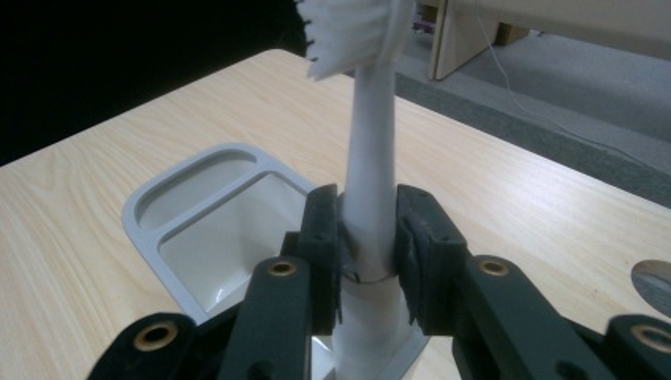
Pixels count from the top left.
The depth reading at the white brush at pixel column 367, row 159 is 0.083 meters.
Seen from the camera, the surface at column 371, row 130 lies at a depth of 0.080 meters.
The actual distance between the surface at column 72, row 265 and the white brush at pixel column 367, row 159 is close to 0.313 meters.
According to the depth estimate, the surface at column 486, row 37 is 2.077 meters from the camera.
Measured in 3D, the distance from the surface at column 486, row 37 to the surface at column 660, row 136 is 1.027 meters.
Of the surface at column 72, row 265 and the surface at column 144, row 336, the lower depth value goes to the surface at column 144, row 336.
